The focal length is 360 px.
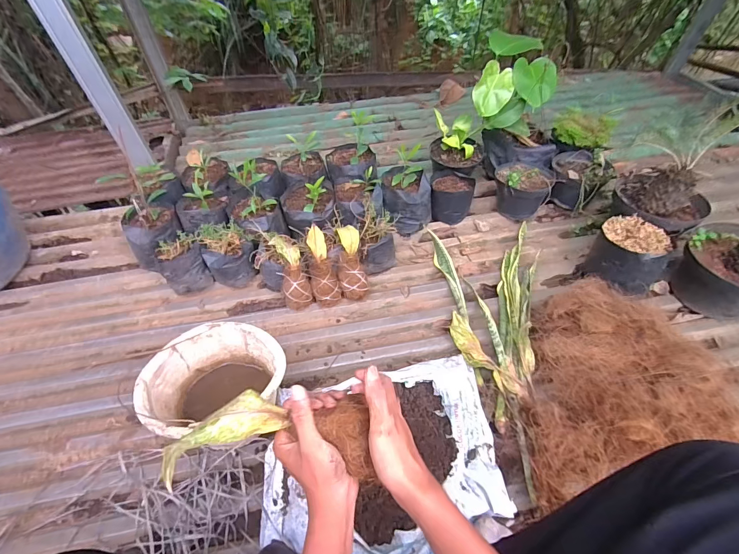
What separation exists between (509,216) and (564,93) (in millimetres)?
933

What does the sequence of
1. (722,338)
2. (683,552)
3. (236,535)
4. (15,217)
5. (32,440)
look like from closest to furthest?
(683,552)
(236,535)
(32,440)
(722,338)
(15,217)

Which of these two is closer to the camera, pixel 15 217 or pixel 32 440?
pixel 32 440

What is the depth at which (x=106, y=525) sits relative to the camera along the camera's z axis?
0.64 meters

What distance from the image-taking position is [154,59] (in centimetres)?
140.7

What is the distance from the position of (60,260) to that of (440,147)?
4.083 ft

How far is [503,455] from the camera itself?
67.1cm

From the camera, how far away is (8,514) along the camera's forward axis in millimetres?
658

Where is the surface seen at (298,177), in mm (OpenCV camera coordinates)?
(-214, -299, 1073)

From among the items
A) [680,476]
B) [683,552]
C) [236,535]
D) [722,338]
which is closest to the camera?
[683,552]

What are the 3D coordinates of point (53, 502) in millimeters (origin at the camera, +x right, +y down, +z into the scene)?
(-596, 426, 672)

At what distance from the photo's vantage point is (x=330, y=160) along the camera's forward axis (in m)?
1.12

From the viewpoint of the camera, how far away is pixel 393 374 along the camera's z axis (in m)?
0.73

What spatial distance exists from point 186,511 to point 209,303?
1.628 feet

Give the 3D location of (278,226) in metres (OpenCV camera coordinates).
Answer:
(-0.258, -0.142, 1.007)

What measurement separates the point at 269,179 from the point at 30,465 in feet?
2.76

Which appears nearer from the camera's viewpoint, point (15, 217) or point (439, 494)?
point (439, 494)

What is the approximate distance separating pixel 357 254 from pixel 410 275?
18.6 centimetres

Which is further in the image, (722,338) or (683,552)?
(722,338)

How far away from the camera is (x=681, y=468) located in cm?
34.1

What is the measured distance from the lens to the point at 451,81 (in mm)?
1661

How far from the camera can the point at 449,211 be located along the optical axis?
111.0cm

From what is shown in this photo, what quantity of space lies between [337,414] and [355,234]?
0.58 meters
